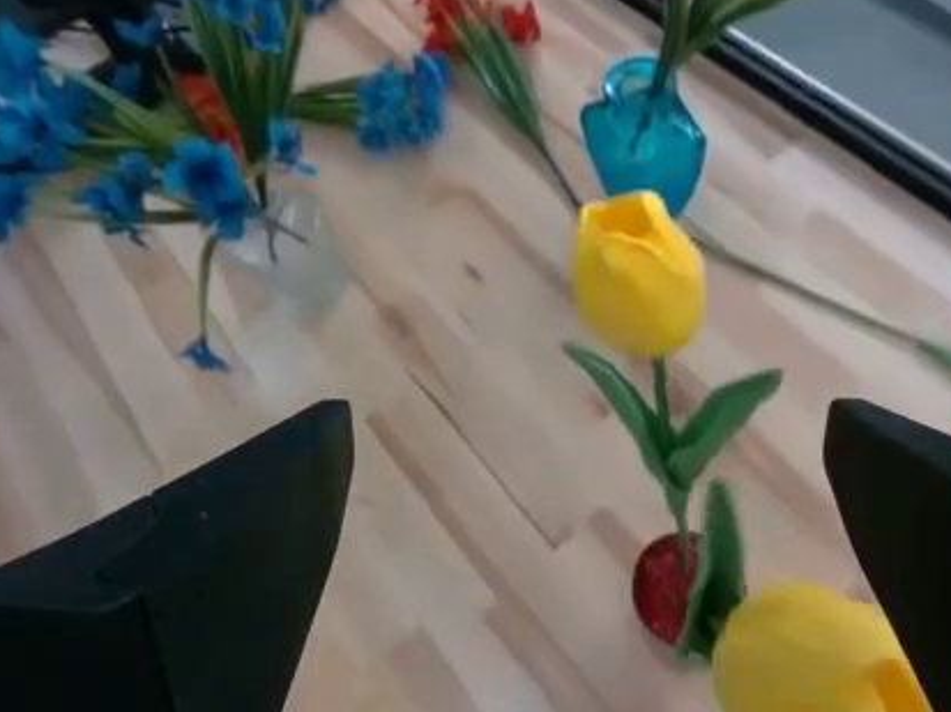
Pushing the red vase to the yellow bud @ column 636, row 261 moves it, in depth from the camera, closer
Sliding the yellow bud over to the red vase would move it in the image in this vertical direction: down.
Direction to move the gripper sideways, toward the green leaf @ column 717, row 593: right.
